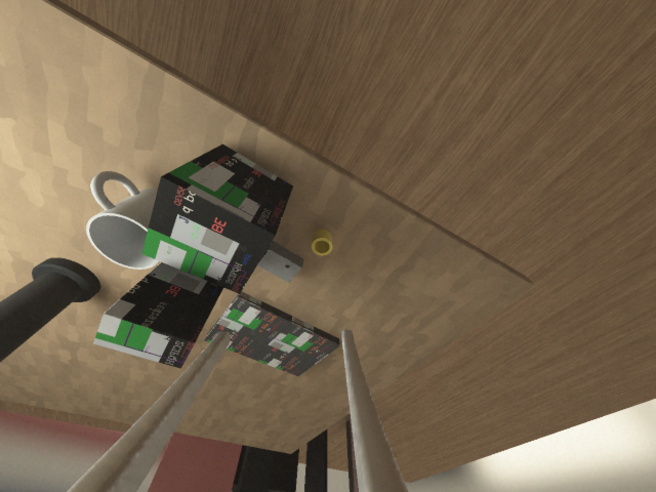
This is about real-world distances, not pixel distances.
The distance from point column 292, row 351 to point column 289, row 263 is 25.1 centimeters.
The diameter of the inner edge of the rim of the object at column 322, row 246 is 2.2 centimeters.
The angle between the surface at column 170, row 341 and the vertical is 79 degrees.
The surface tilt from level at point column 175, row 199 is 0 degrees.
